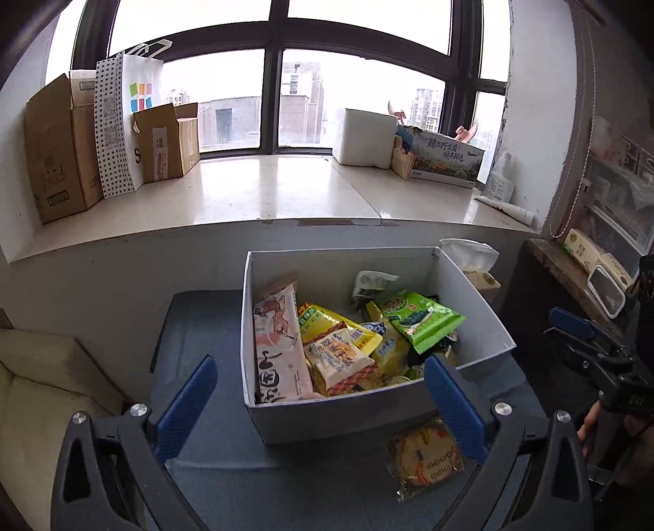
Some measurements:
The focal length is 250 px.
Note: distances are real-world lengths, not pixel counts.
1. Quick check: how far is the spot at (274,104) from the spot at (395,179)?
Going straight from the spot at (274,104) to the spot at (395,179) covers 47.7cm.
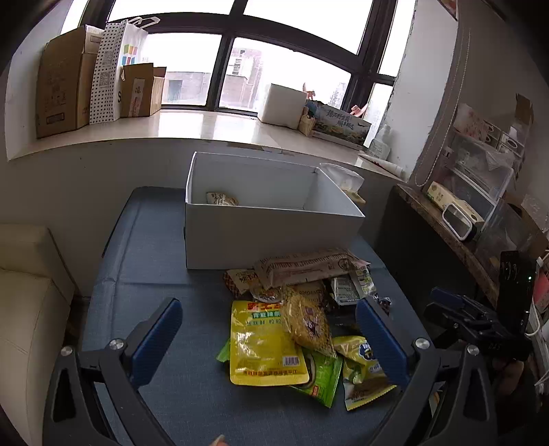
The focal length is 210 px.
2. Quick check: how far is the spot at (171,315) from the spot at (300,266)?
Going straight from the spot at (171,315) to the spot at (300,266) covers 23.1cm.
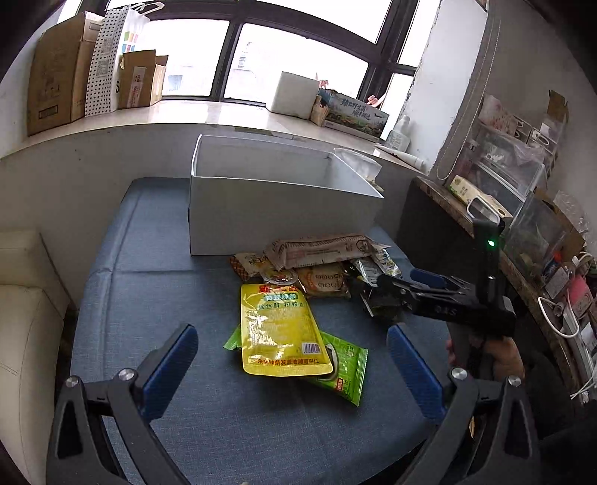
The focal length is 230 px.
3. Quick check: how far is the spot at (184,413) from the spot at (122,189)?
Going straight from the spot at (184,413) to the spot at (122,189) covers 51.5cm.
